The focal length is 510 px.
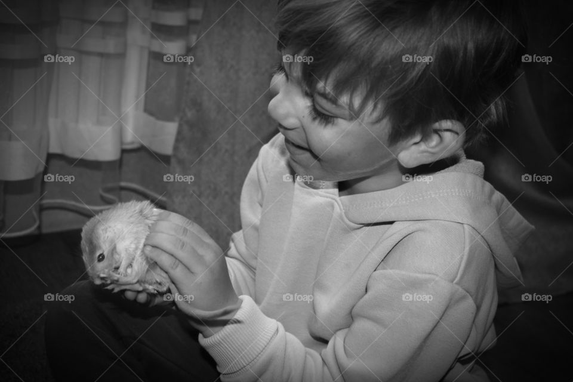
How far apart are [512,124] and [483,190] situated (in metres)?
0.66

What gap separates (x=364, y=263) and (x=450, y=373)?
22 centimetres

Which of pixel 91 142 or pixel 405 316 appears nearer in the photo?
pixel 405 316

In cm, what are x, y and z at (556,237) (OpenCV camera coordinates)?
(70, 12, 134)

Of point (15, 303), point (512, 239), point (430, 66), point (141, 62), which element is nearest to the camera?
point (430, 66)

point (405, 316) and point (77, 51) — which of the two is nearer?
point (405, 316)

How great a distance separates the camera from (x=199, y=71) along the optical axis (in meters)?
1.11

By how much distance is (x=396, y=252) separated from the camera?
652 millimetres

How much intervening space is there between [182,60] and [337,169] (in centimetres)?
74

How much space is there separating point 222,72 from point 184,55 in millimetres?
208

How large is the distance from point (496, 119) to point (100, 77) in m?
0.94

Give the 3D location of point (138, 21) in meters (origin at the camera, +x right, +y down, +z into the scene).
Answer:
(-0.36, -0.41, 1.25)

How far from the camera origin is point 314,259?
77 centimetres

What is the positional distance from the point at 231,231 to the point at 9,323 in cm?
51

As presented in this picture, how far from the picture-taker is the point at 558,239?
4.39 feet

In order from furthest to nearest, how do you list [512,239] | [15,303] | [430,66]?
[15,303], [512,239], [430,66]

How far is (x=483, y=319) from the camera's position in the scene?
0.68 metres

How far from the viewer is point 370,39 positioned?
0.57 metres

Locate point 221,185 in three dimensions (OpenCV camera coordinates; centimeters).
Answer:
(-15, -1, 121)

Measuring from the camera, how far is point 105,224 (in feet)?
1.96

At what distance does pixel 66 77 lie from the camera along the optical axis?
1.23 meters

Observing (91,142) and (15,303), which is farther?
(91,142)

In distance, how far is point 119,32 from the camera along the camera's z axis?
123cm
